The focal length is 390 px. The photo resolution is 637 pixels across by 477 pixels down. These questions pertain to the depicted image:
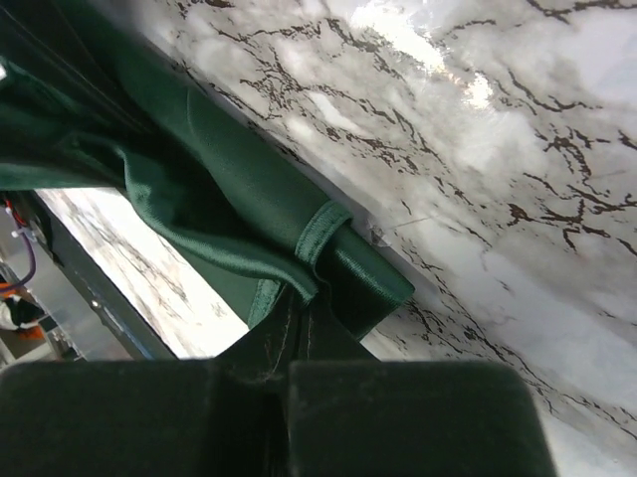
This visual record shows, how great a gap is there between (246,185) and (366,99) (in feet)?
0.156

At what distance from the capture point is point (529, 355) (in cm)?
10.8

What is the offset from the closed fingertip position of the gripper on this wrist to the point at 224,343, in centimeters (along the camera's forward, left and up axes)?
(10.4, 5.7, -4.7)

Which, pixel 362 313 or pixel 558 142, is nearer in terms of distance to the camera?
pixel 558 142

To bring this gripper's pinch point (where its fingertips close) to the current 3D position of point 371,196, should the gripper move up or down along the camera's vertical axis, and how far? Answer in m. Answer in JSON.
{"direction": "up", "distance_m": 0.033}

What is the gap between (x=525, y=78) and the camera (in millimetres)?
77

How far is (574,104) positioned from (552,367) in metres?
0.070

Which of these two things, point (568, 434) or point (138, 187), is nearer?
point (568, 434)

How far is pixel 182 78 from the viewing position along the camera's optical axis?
0.146 m

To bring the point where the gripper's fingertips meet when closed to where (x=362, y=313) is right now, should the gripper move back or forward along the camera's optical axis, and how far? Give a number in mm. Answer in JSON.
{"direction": "back", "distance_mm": 21}

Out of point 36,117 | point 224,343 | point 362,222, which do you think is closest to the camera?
point 362,222

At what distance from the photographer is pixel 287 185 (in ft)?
0.406

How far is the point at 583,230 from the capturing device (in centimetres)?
8.4

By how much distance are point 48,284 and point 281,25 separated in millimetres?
674

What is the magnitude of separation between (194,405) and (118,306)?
1.364ft

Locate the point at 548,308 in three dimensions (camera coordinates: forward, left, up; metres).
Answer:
(0.098, -0.057, -0.017)

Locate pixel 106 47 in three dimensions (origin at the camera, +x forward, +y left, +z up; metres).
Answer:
(0.149, 0.083, 0.075)

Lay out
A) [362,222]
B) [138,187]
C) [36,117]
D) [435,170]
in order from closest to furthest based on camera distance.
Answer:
[435,170]
[362,222]
[138,187]
[36,117]

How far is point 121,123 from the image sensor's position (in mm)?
152

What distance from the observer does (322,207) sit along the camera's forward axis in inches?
4.72

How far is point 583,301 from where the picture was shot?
91mm

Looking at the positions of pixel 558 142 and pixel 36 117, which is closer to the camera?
pixel 558 142

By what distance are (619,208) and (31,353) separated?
2.273 metres

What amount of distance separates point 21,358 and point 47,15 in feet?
7.147

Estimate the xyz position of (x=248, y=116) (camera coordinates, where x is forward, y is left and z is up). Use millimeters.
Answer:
(134, 25, 42)

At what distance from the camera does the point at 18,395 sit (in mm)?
33

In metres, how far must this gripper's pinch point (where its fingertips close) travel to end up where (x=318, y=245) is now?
0.036
